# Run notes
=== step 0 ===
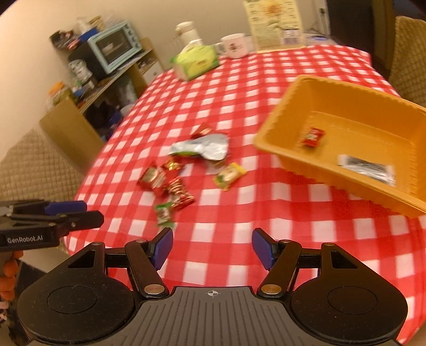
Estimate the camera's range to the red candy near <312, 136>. 27.0 centimetres.
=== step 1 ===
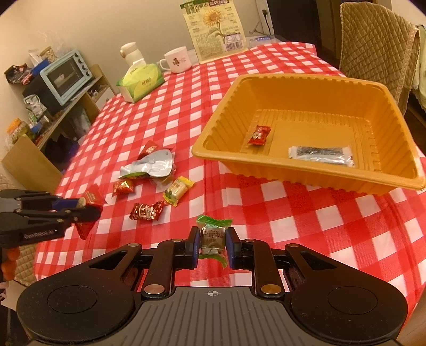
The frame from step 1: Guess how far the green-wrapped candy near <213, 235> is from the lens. I'd estimate 13.5 centimetres.
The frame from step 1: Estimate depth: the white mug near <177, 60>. Its depth is about 58.0 centimetres.
